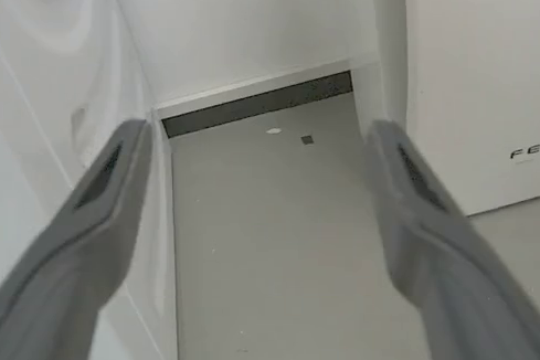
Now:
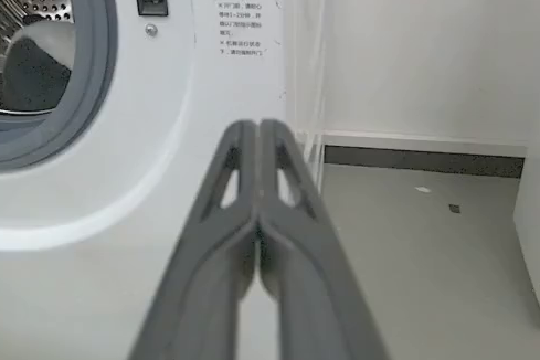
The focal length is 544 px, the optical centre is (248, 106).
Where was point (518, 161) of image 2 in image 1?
[346, 75]
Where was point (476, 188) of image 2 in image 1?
[320, 113]
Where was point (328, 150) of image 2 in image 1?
[167, 124]
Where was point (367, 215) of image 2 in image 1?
[223, 177]
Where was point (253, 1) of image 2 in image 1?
out of view
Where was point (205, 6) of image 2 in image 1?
out of view
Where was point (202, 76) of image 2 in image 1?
out of view
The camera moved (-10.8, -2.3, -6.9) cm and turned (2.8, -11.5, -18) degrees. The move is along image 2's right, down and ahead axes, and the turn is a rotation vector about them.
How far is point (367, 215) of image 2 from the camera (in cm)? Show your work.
Same point in image 1: (223, 177)
Lens distortion: small
Corrected for the turn = (223, 177) rotated by (-2.8, 11.5, 18) degrees = (306, 210)
Disparity in x = 306 - 367 = -61 px
Pixels from centre = 306 - 248 = 58 px
Depth = (focal length * move right - pixels from centre * move ahead) / disparity = (544 * (-10.8) - 58 * (-6.9)) / (-61) = (-5875.2 - (-400.2)) / (-61) = -5475 / (-61) = 89.8 cm
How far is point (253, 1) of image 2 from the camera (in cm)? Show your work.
Same point in image 1: out of view, so can't triangulate
Depth ≈ 35.9 cm
